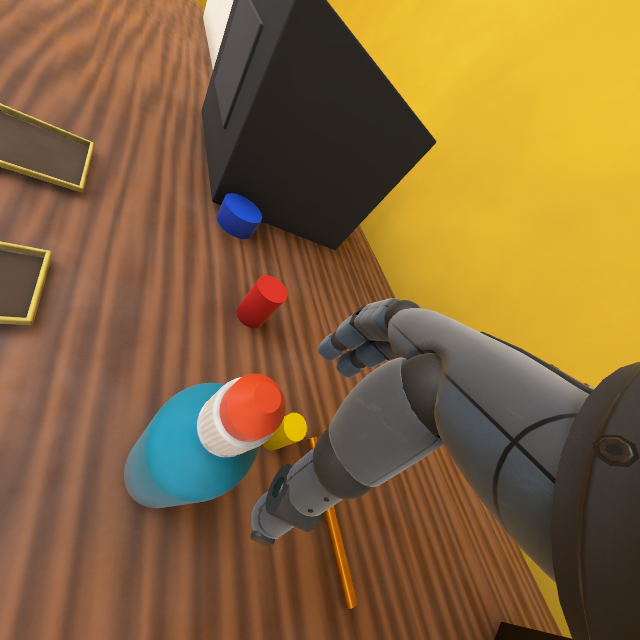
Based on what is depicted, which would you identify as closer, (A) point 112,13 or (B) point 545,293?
(A) point 112,13

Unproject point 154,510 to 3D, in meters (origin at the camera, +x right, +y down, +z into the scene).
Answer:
(-0.104, 0.120, 0.154)

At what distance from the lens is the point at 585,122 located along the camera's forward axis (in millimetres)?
572

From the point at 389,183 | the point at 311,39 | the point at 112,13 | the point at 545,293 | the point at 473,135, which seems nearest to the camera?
the point at 311,39

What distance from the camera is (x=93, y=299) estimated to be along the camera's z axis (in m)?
0.19

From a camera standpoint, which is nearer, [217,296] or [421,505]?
[217,296]

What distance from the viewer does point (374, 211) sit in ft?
3.35

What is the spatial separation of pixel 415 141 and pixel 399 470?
1.360 ft

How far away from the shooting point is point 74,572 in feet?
0.41

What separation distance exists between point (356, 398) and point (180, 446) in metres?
0.07

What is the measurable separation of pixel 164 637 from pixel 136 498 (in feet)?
0.24

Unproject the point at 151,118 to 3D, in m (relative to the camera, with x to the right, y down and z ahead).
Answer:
(-0.242, -0.290, 0.354)

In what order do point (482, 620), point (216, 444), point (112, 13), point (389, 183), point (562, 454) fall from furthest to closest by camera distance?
point (112, 13), point (389, 183), point (482, 620), point (216, 444), point (562, 454)

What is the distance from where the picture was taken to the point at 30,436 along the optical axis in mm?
139

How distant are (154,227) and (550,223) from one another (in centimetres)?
82.5

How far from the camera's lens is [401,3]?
1021 mm

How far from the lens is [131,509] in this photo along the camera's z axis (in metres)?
0.15

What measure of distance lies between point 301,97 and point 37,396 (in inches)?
13.58

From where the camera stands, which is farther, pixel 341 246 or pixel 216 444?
pixel 341 246

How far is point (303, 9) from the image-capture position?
213 millimetres

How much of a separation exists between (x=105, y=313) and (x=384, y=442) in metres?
0.23

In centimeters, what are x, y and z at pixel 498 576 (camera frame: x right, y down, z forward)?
(22.3, 32.1, 30.8)

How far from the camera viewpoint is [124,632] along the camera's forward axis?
126 mm
